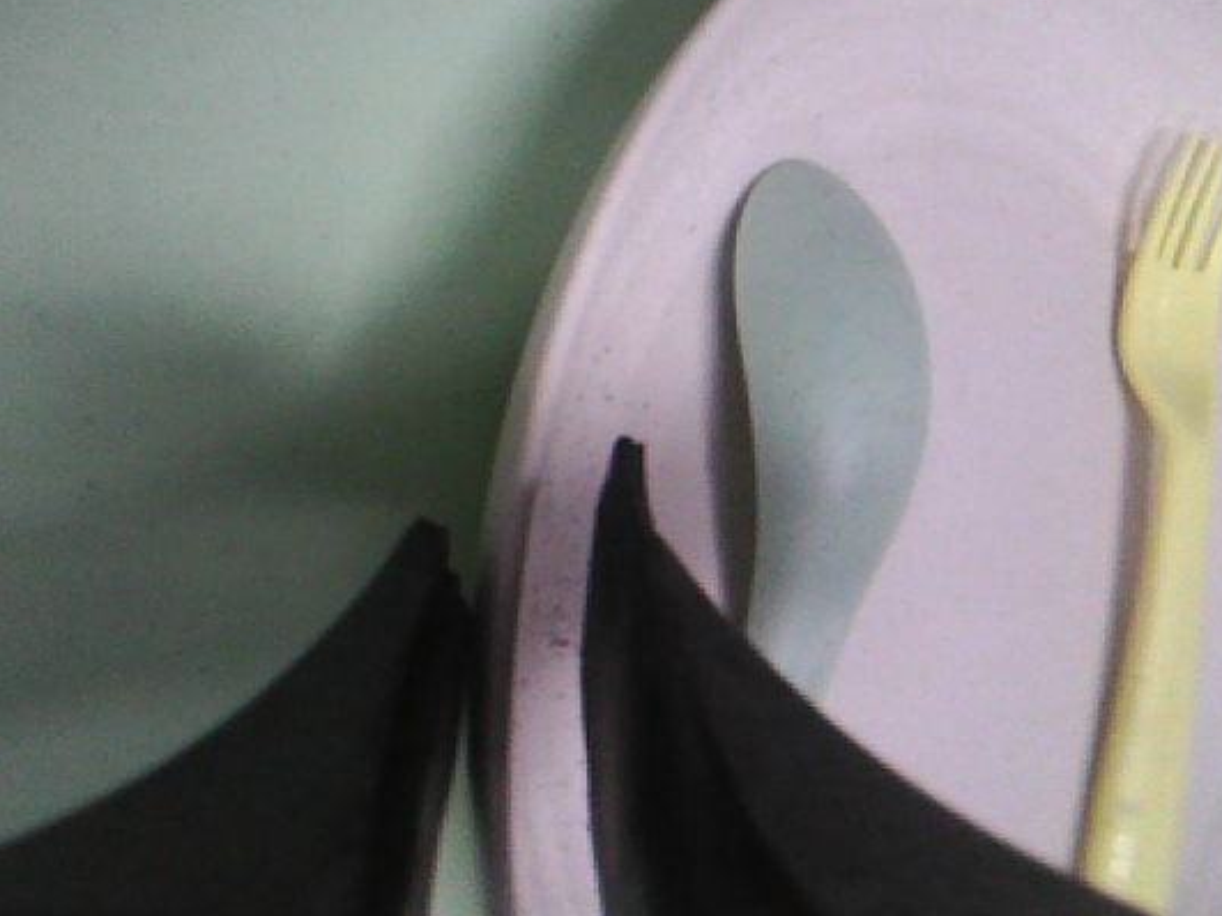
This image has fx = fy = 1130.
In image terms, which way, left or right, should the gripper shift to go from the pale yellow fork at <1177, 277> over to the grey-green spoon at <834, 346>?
left
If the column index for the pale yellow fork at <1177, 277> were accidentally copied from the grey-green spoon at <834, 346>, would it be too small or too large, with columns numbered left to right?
too small
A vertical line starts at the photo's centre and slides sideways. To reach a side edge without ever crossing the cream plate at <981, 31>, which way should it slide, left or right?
left
